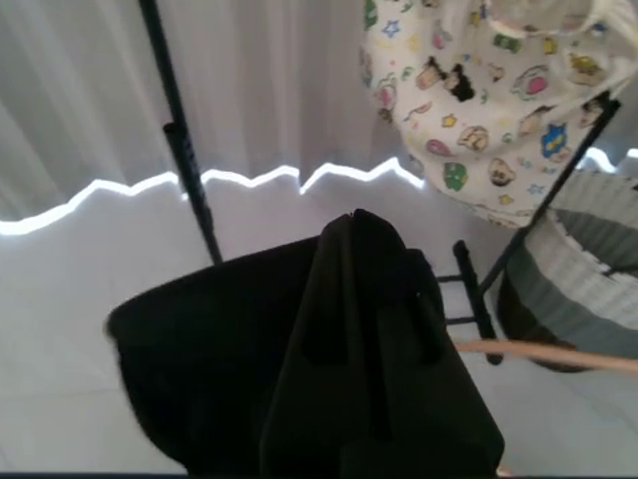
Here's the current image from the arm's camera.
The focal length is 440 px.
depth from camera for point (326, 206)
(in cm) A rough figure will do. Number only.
148
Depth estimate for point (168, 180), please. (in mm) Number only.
1472
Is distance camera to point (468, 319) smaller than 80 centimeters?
nope
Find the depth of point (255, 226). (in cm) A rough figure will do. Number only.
143
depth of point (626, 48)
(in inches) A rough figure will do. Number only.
18
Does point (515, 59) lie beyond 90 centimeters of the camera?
nope
